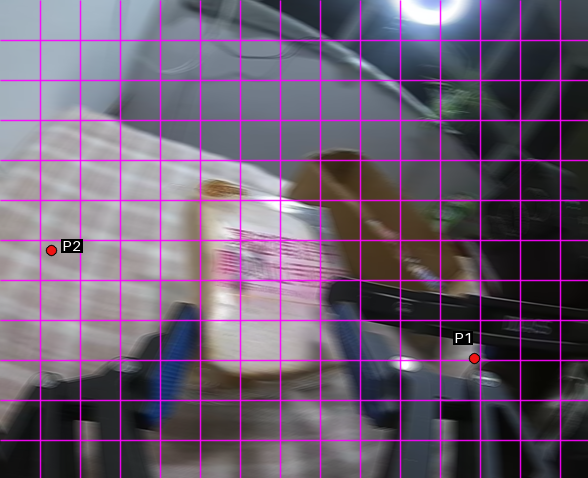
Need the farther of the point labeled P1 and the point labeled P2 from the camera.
The point labeled P1.
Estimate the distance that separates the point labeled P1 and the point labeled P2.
0.53 m.
